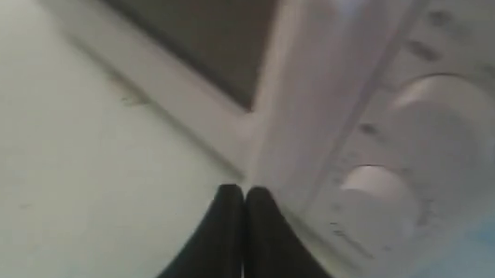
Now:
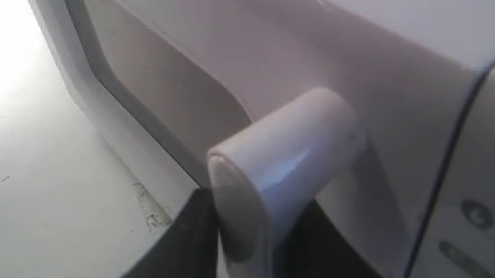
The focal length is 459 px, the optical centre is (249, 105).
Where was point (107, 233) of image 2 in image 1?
[91, 116]
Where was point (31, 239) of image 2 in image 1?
[19, 125]
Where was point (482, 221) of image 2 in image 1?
[438, 22]
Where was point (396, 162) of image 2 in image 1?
out of view
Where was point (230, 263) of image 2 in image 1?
[286, 70]
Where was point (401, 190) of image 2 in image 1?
[393, 14]
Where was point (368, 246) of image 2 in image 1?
[362, 59]
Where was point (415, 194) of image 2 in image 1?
[401, 15]
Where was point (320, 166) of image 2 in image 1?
out of view
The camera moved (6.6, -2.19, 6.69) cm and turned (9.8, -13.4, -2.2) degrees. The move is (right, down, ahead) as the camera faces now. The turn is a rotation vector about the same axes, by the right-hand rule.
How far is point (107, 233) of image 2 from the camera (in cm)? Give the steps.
Same point in image 1: (91, 116)
Lens distortion: small
Without the rotation = (91, 116) rotated by (-9.8, 13.4, 2.2) degrees = (201, 189)
Disparity in x = 201 − 107 = 94 px
Pixels from centre = 201 − 249 = -48 px
Depth = (focal length × move right − pixels from centre × move ahead) ÷ disparity = (459 × 6.6 − (-48) × 6.69) ÷ 94 = (3029.4 − (-321.12)) ÷ 94 = 3350.52 ÷ 94 = 35.6 cm
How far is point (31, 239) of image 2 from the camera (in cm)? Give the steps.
Same point in image 1: (19, 125)
Lens distortion: small
Without the rotation = (19, 125) rotated by (-9.8, 13.4, 2.2) degrees = (136, 194)
Disparity in x = 136 − 31 = 105 px
Pixels from centre = 136 − 249 = -113 px
Depth = (focal length × move right − pixels from centre × move ahead) ÷ disparity = (459 × 6.6 − (-113) × 6.69) ÷ 105 = (3029.4 − (-755.97)) ÷ 105 = 3785.37 ÷ 105 = 36.1 cm
